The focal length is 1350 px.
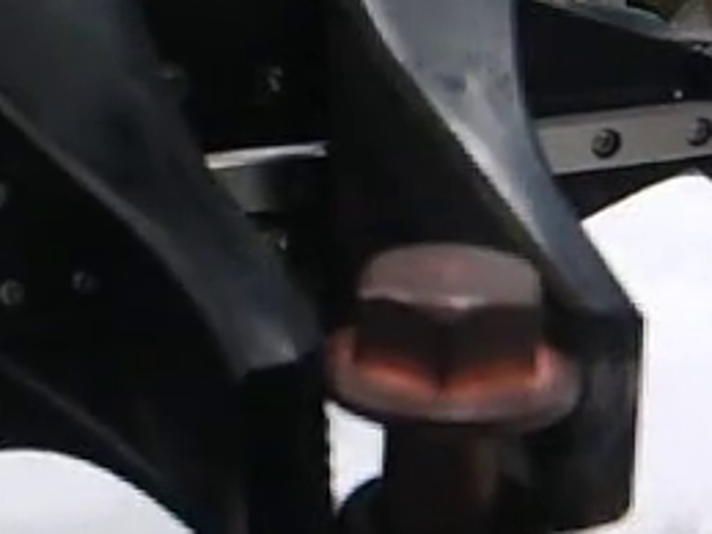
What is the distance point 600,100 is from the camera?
0.178 metres

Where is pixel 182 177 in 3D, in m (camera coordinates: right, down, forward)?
(-0.014, -0.007, 0.113)

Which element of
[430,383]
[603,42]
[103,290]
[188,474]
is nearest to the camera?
[430,383]

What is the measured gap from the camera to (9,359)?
0.145 metres

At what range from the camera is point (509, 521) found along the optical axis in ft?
0.329

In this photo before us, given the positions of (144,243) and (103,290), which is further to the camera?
(103,290)

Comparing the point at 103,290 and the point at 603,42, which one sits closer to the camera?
the point at 103,290

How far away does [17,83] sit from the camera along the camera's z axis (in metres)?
0.127

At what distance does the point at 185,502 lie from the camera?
4.60 inches

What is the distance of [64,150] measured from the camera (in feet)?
0.390

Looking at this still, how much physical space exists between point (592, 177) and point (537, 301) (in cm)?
9.2

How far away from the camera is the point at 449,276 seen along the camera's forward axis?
93mm

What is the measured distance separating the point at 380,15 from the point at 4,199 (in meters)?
0.044

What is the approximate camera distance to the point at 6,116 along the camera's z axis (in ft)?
0.410

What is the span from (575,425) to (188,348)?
0.102ft

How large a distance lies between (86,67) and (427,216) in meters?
0.035

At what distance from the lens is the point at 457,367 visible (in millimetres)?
90

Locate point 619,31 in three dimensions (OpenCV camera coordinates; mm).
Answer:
(35, -31, 177)

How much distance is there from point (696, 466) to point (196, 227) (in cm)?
31.3

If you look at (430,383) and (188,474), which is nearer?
(430,383)

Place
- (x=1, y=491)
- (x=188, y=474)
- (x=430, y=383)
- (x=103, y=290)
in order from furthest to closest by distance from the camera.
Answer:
1. (x=1, y=491)
2. (x=103, y=290)
3. (x=188, y=474)
4. (x=430, y=383)

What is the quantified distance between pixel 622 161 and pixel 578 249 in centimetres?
7.7

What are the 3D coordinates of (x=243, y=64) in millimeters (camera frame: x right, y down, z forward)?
(-14, -25, 169)
